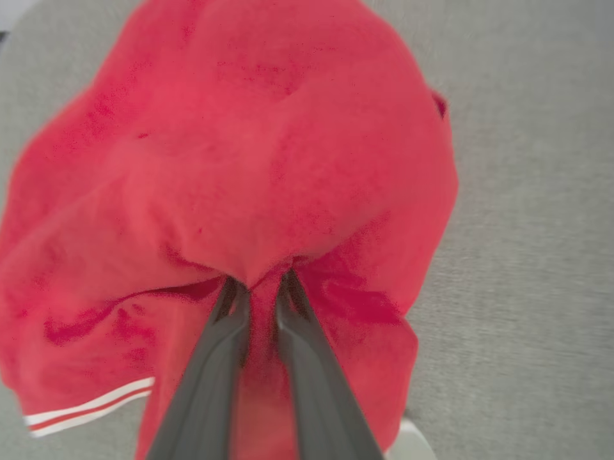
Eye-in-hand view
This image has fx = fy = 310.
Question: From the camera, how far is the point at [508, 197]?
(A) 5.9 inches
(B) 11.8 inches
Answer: (A) 5.9 inches

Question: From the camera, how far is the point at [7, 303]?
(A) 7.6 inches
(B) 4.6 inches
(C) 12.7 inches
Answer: (B) 4.6 inches

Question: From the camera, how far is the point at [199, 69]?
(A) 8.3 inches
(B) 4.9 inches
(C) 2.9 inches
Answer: (B) 4.9 inches

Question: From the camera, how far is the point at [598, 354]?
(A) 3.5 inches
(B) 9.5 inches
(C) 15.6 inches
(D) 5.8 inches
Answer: (D) 5.8 inches

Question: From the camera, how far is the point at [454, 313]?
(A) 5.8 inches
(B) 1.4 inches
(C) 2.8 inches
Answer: (A) 5.8 inches

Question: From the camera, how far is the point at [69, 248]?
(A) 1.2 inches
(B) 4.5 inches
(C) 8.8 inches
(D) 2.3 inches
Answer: (B) 4.5 inches

